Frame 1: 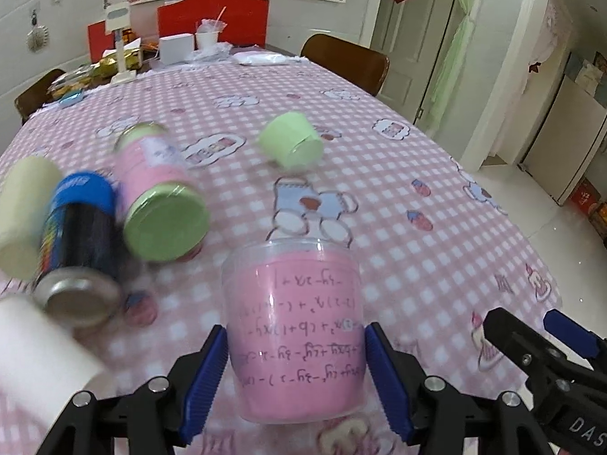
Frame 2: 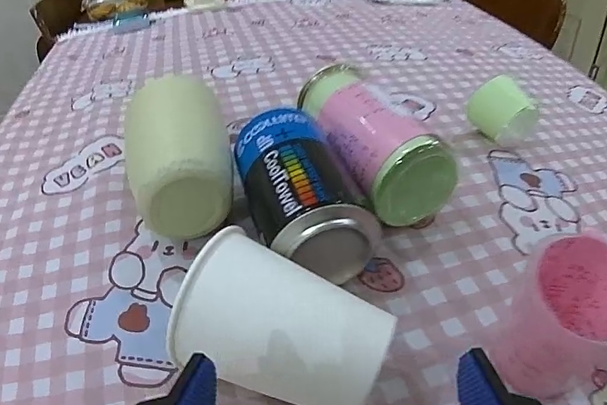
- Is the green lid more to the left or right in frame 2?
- right
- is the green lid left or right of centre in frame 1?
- left
